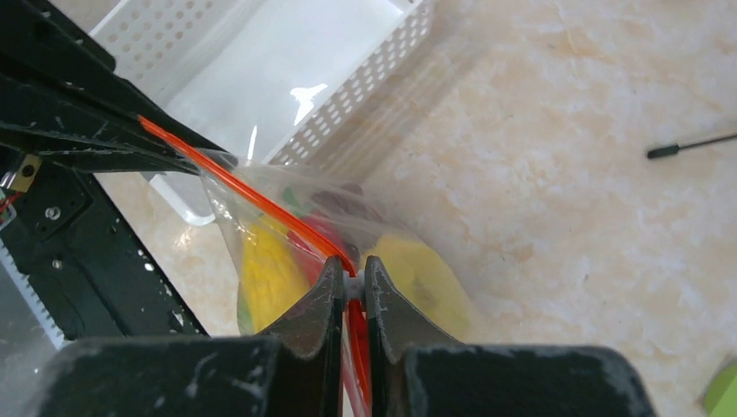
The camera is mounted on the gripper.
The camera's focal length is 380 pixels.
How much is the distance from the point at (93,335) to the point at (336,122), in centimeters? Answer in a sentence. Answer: A string stretched from the point at (93,335) to the point at (336,122) would measure 32.2 centimetres.
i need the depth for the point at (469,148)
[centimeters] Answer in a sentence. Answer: In camera coordinates, the point at (469,148) has a depth of 35.9 centimetres.
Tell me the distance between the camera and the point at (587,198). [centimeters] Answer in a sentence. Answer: Measured from the camera, the point at (587,198) is 34.0 centimetres away.
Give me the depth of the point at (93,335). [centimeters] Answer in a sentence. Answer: The distance between the lens and the point at (93,335) is 37.2 centimetres.
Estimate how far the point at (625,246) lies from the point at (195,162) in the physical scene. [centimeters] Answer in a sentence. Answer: The 3D distance between the point at (195,162) and the point at (625,246) comes to 35.2 centimetres.
